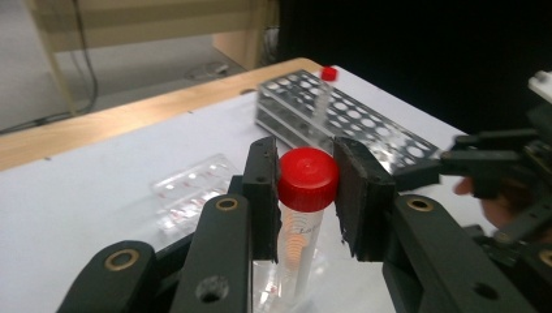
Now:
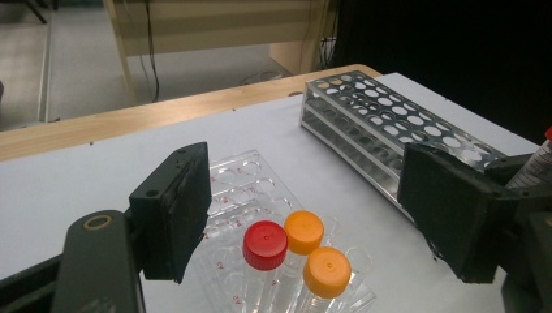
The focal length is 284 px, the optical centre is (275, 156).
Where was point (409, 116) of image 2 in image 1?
[348, 111]
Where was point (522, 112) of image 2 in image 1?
[441, 94]
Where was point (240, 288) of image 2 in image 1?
hidden
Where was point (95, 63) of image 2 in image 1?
[12, 59]
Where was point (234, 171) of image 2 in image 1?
[205, 175]
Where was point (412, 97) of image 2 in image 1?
[350, 92]
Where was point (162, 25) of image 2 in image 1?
[93, 17]
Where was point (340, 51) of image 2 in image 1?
[283, 41]
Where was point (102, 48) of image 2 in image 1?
[18, 41]
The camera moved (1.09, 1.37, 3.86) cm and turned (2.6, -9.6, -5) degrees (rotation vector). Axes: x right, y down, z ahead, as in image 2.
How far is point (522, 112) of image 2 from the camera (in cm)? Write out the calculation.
In image 1: (441, 94)
Lens distortion: small
Without the rotation = (441, 94) rotated by (-2.6, 9.6, 5) degrees = (516, 119)
Shift in y = 119 - 112 = 7 px, too small to triangulate
Depth by eye ~ 86.4 cm
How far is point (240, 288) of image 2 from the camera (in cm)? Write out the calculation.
In image 1: hidden, so can't triangulate
Depth by eye ~ 16.9 cm
